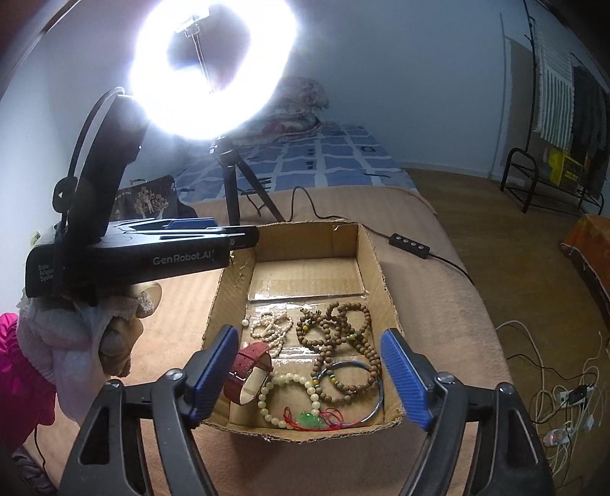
Compute the depth of the pale jade beads at <289, 397> in camera coordinates. (Unit: m) -> 0.205 metres.
From where this photo was taken, how far away is the red watch strap at <249, 366> (m)? -> 0.176 metres.
The point at <328, 306> and the point at <369, 372>: which is further from the camera? -> The point at <328, 306>.
is the cardboard box at <375, 267> nearer to camera compared to the point at <405, 194>
Write 1 for yes and 0 for no. -> 1
Give me the direct distance from the pale jade beads at <289, 397> to the red watch strap at <249, 366>. (Unit: m) -> 0.063 metres.
